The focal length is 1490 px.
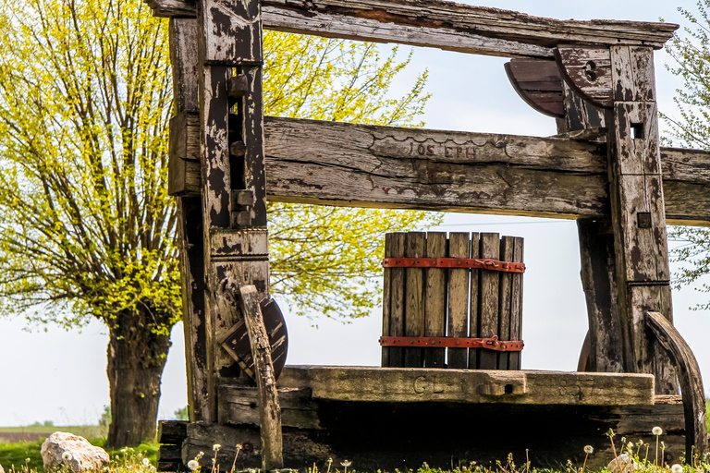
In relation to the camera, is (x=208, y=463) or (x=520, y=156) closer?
(x=208, y=463)

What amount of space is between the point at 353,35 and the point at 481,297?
7.40ft

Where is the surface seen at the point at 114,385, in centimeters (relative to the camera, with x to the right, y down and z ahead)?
(-381, 236, 2359)

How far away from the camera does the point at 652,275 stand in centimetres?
1229

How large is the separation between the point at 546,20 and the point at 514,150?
121cm

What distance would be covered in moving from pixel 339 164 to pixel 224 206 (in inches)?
56.9

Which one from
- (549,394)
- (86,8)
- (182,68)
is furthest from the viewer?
(86,8)

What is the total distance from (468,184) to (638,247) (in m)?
1.62

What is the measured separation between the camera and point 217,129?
997 centimetres

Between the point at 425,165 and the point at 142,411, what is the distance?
13.0 m

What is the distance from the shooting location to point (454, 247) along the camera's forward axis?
11047 mm

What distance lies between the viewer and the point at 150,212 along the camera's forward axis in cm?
2220

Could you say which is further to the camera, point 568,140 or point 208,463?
point 568,140

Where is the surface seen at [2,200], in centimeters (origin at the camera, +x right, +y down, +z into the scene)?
(-513, -53, 2169)

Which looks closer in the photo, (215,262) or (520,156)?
(215,262)

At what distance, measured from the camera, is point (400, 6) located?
1169 cm

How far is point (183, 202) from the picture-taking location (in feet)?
35.4

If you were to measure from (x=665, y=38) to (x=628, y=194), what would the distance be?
5.15ft

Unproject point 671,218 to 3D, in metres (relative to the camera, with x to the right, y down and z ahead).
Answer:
(2.89, -0.16, 13.64)

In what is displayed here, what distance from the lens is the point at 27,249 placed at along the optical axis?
2234 cm

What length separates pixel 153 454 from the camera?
21.1 metres

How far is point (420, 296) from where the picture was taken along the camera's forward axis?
36.0ft

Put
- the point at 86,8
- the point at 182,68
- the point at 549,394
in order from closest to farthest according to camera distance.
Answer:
the point at 549,394 → the point at 182,68 → the point at 86,8
